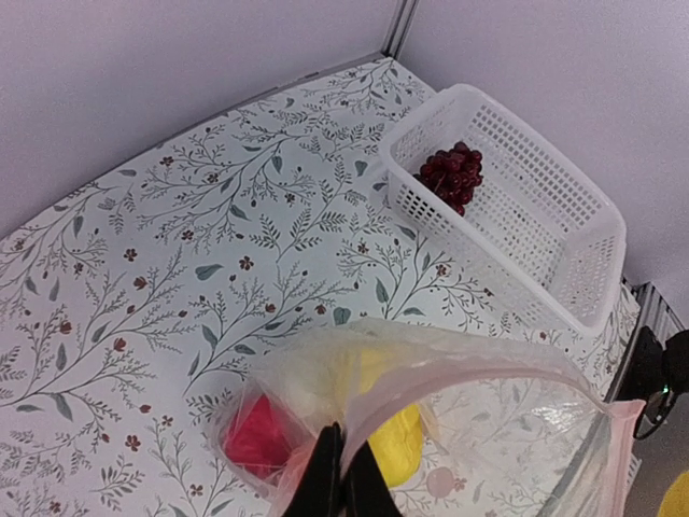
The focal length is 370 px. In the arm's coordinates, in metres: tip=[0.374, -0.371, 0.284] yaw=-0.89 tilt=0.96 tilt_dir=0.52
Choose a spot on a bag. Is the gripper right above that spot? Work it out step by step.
Bag: at (536, 455)
Going straight down, the gripper lands at: (286, 437)
Gap right in the picture ≈ 0.286 m
Gap up in the picture ≈ -0.041 m
Picture right, in the arm's axes = (cos(yaw), sin(yaw)) = (cos(-0.89), sin(-0.89)) = (0.629, -0.777)
Picture up, in the arm's axes = (-sin(yaw), cos(yaw)) = (0.777, 0.629)
Move = gap right · picture right + gap up · picture up = 0.286 · (0.629, -0.777) + (-0.041) · (0.777, 0.629) = (0.148, -0.248) m
Target = tip + move = (0.374, -0.371) + (0.148, -0.248) = (0.522, -0.619) m
Length of the move = √(0.148² + (-0.248)²) = 0.289 m
Lined up (within 0.02 m)? 0.289 ≥ 0.02, so no
